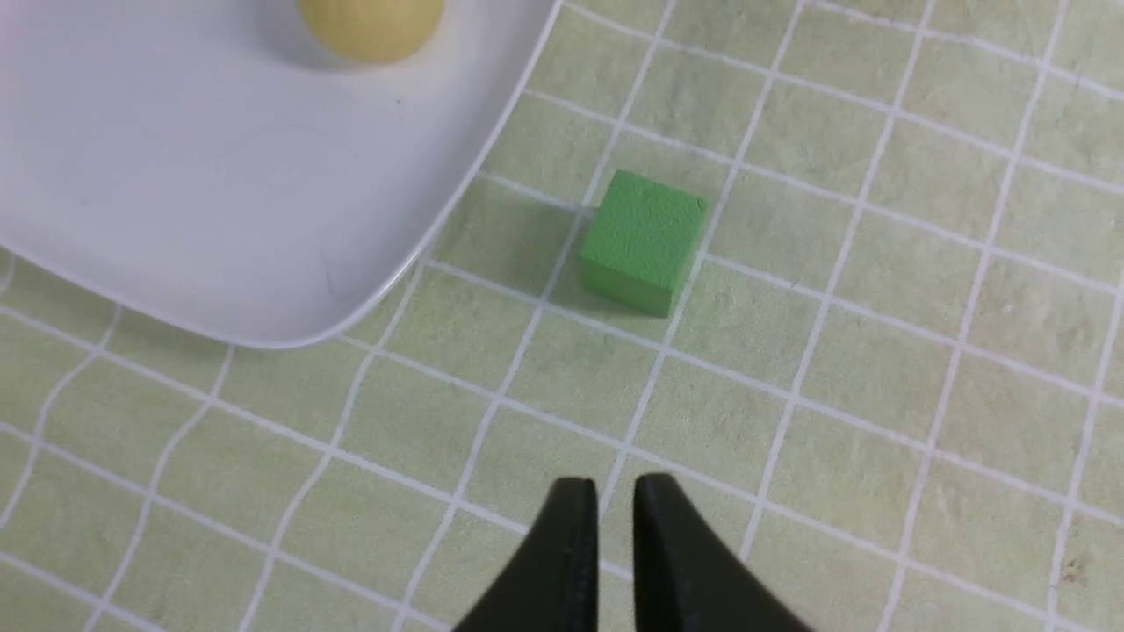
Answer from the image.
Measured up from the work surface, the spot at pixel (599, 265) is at 3.2cm.
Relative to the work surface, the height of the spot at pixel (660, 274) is 3.4cm.
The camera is 27.9cm above the work surface.
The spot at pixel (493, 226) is 0.0cm above the work surface.
